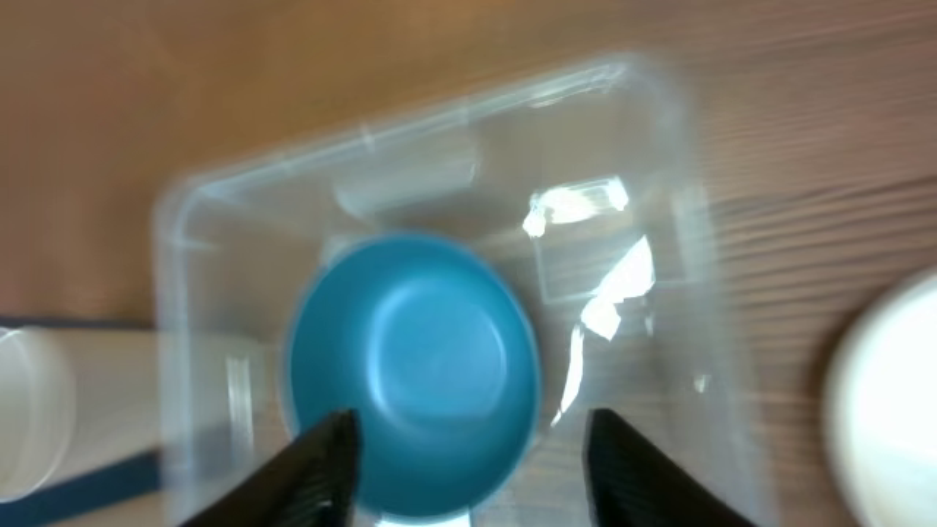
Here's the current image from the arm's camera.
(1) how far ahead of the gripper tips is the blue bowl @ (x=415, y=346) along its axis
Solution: Roughly 0.210 metres.
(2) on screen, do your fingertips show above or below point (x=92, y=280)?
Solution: Below.
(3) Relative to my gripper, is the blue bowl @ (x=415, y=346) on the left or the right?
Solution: Left.
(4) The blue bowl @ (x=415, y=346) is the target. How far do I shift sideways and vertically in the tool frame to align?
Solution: Left 0.036 metres / down 0.124 metres.
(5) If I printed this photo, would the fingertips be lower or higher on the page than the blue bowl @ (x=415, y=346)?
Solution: Lower.
